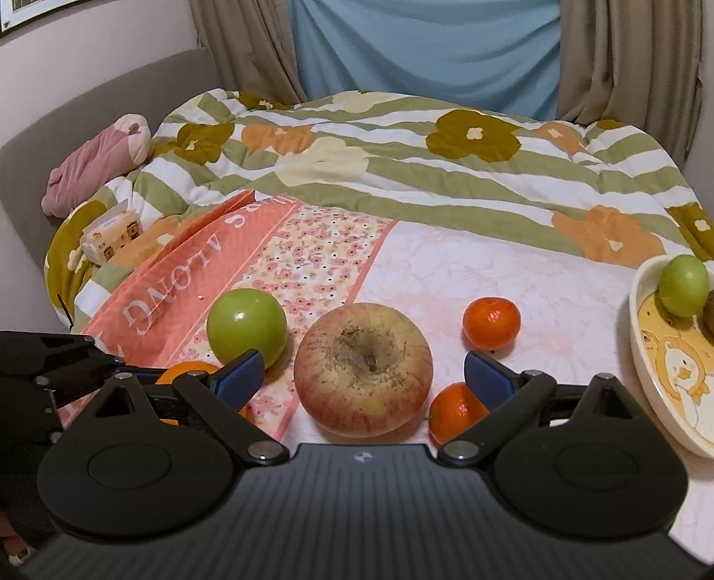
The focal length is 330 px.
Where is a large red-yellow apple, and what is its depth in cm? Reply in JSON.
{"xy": [364, 367], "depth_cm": 14.9}
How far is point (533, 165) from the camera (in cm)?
67.2
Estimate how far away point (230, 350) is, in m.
0.19
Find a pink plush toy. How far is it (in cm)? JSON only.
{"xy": [98, 161], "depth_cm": 67.9}
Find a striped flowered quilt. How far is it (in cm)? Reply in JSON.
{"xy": [401, 169], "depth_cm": 73.2}
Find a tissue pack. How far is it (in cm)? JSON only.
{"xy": [111, 236], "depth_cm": 58.8}
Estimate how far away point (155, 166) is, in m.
0.77
